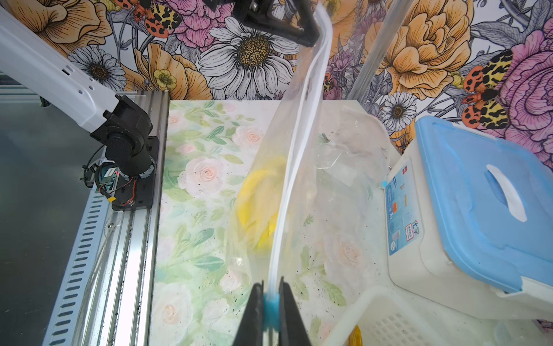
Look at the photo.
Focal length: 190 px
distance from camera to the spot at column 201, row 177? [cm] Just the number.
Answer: 46.1
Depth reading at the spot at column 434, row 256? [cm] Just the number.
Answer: 29.0
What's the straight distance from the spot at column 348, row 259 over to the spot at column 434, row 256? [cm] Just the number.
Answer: 15.1
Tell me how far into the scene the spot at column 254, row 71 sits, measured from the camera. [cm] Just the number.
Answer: 65.5
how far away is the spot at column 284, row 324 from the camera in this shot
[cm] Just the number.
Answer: 6.7
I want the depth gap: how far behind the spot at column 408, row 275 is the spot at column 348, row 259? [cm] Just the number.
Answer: 5.7
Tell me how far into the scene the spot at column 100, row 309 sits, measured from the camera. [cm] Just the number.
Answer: 29.7
